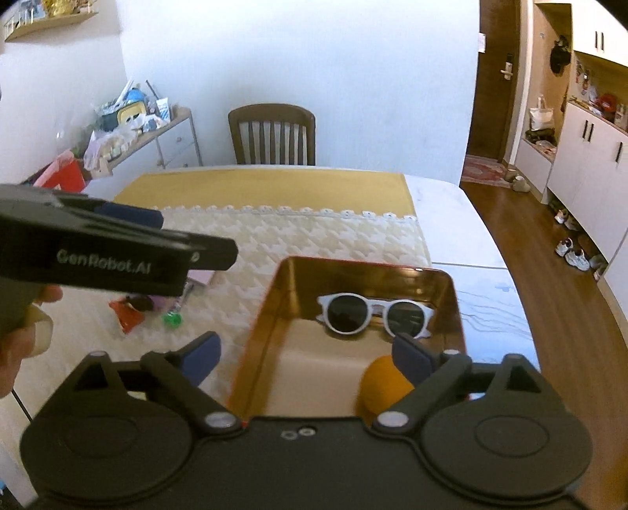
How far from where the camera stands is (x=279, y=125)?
1142mm

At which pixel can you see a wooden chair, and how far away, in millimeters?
[273,135], 1177 millimeters

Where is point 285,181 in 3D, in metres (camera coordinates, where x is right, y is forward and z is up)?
(-0.045, 0.566, 0.174)

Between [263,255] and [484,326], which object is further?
[263,255]

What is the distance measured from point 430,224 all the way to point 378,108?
0.870 m

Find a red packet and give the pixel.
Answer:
(128, 314)

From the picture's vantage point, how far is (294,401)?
9.86 inches

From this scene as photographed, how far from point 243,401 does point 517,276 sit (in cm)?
164.3

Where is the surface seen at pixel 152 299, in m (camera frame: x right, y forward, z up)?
(-0.186, 0.313, -0.037)

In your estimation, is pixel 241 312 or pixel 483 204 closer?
pixel 241 312

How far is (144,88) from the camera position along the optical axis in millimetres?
1052

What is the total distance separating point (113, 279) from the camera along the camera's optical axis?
83 millimetres

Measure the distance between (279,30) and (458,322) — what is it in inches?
47.99

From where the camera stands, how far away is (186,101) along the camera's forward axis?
3.673ft

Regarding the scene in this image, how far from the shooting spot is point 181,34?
886 millimetres

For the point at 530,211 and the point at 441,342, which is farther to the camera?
the point at 530,211

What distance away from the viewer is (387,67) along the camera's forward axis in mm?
937

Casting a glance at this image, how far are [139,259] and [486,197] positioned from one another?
7.985 ft

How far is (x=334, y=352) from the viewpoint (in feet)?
0.949
